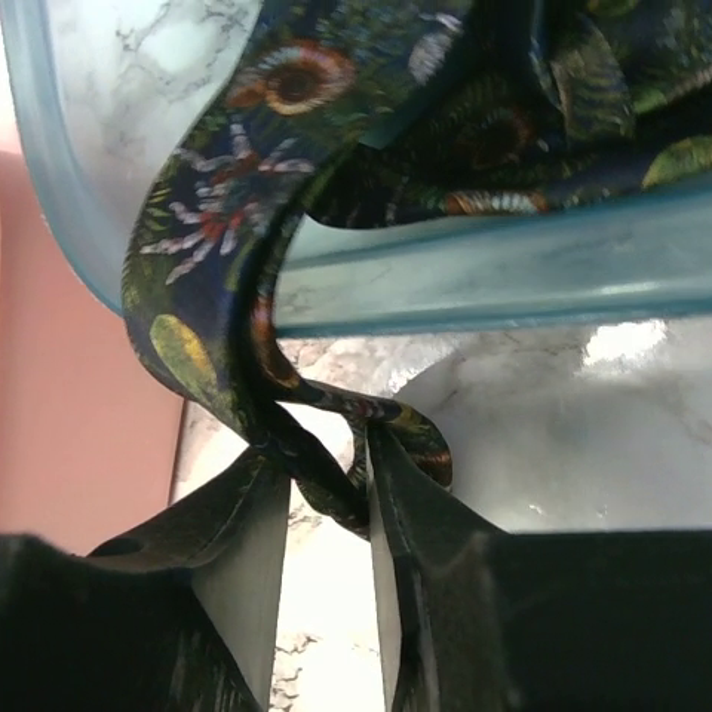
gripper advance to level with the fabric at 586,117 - 2.1 cm
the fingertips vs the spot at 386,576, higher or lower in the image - higher
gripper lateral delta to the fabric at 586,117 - right: 5.0 cm
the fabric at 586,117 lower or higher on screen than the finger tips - higher
